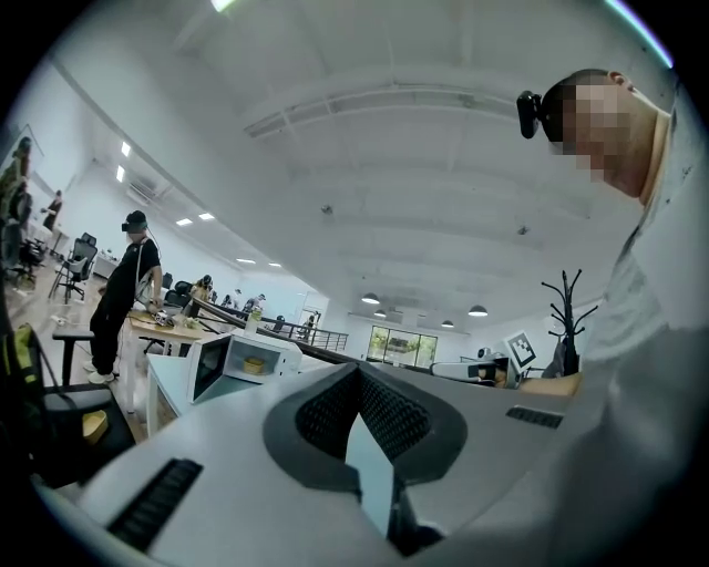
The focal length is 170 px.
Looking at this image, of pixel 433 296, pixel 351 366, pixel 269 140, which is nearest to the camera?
pixel 351 366

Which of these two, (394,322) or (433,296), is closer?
(433,296)

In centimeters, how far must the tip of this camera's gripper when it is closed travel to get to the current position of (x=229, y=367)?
102.5

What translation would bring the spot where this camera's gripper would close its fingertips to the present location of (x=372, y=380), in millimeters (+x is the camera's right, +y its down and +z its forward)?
(2, 5, -21)

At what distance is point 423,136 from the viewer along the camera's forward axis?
171.5 cm

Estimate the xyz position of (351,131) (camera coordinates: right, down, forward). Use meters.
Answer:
(-0.047, -2.082, 1.853)

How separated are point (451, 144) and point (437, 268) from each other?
3336 millimetres

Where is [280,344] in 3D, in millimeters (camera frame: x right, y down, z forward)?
(-448, 384, 927)

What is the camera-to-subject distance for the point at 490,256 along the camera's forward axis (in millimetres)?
3424

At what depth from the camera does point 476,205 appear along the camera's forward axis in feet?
7.93

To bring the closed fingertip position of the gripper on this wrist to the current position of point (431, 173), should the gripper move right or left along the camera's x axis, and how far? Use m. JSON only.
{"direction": "right", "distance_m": 1.173}

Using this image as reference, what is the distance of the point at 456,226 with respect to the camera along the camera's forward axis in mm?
3027

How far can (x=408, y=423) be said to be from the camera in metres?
0.06

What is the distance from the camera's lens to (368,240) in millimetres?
4252

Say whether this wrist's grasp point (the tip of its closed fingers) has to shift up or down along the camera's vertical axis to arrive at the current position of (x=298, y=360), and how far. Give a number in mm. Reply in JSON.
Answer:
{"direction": "down", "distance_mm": 401}

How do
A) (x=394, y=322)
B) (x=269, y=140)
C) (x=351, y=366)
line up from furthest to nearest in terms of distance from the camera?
(x=394, y=322) > (x=269, y=140) > (x=351, y=366)

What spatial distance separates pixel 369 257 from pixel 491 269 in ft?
11.44

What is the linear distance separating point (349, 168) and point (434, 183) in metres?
1.42

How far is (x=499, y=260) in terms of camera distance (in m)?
3.44

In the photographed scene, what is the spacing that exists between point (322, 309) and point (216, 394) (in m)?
5.40

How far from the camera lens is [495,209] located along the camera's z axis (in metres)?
2.33

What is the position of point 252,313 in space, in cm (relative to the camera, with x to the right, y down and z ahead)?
(-59.4, 18.8, 86.8)

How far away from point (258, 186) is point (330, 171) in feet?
4.02

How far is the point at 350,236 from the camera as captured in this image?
426.4 centimetres

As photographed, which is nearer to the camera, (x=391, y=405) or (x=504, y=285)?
(x=391, y=405)

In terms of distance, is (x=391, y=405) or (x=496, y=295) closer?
(x=391, y=405)

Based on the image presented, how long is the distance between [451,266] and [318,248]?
3.64 metres
